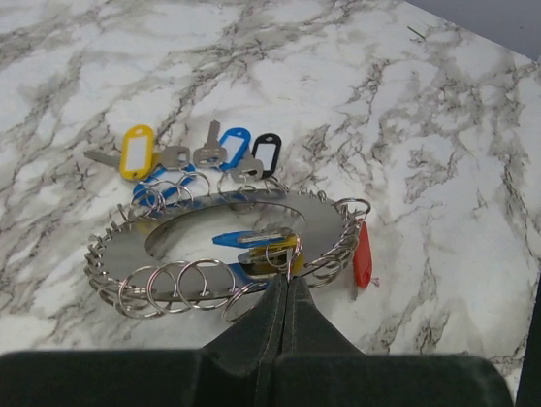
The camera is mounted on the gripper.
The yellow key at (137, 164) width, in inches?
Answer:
0.8 in
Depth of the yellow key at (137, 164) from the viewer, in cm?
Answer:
26.5 cm
